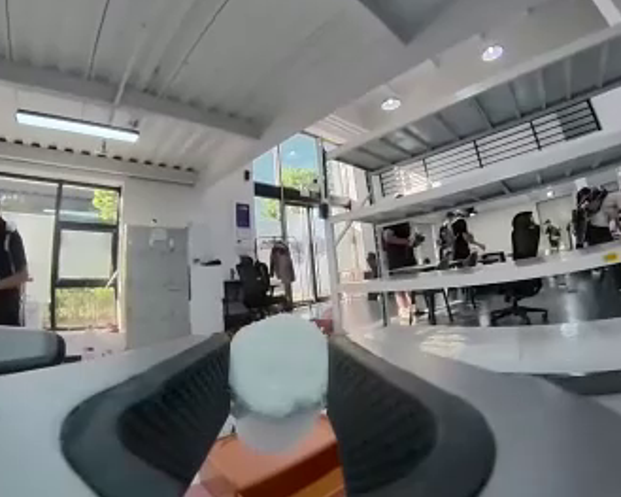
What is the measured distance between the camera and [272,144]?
324.4cm

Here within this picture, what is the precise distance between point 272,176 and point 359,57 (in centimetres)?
420.1

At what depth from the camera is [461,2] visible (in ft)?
4.889

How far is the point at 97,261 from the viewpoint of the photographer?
3.650 m

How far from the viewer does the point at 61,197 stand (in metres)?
3.269

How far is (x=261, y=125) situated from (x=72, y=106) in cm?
220.7

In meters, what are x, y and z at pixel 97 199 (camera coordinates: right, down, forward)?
(-3.281, -0.656, 3.645)

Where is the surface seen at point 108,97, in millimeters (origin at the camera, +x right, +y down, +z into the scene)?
(-1844, -1331, 1975)

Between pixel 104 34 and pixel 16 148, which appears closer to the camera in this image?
pixel 104 34

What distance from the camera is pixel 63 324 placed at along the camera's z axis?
322.1 centimetres

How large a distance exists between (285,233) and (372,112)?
15.052 feet

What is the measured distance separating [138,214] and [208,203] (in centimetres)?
123.9

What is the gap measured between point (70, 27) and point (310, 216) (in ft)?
19.430

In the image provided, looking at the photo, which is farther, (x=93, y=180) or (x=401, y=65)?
(x=93, y=180)

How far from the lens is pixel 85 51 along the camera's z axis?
152.0 centimetres

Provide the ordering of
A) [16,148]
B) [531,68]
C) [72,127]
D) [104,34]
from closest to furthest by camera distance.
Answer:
[531,68], [104,34], [72,127], [16,148]

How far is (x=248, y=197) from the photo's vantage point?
536.7cm

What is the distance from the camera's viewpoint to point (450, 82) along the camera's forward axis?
6.031 metres

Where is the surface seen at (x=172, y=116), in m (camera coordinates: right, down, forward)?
(-1.377, -1.298, 2.434)

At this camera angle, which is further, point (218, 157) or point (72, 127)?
point (218, 157)

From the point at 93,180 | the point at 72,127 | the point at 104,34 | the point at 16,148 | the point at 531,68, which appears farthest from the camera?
the point at 93,180

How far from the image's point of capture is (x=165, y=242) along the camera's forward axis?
3746 mm

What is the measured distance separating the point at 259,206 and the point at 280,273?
1.413 meters
